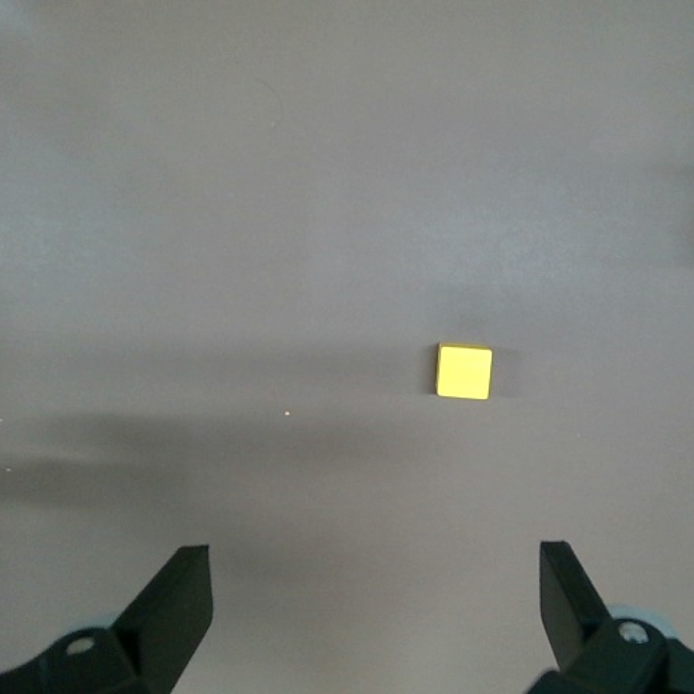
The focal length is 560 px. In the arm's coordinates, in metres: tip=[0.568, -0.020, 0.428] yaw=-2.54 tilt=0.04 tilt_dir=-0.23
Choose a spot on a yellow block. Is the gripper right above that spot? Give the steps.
Yellow block: at (464, 365)
Going straight down, the gripper lands at: (410, 371)
Gap right in the picture ≈ 0.053 m
Gap up in the picture ≈ 0.012 m
Picture right, in the arm's axes = (cos(yaw), sin(yaw)) = (cos(-2.54), sin(-2.54)) = (-0.824, -0.566)
Picture up, in the arm's axes = (-sin(yaw), cos(yaw)) = (0.566, -0.824)
Move = gap right * picture right + gap up * picture up = 0.053 * (-0.824, -0.566) + 0.012 * (0.566, -0.824) = (-0.037, -0.040) m
Target = tip + move = (0.568, -0.020) + (-0.037, -0.040) = (0.531, -0.060) m
Length of the move = sqrt((-0.037)^2 + (-0.040)^2) = 0.054 m
Lined up (within 0.02 m)? 0.054 >= 0.02, so no
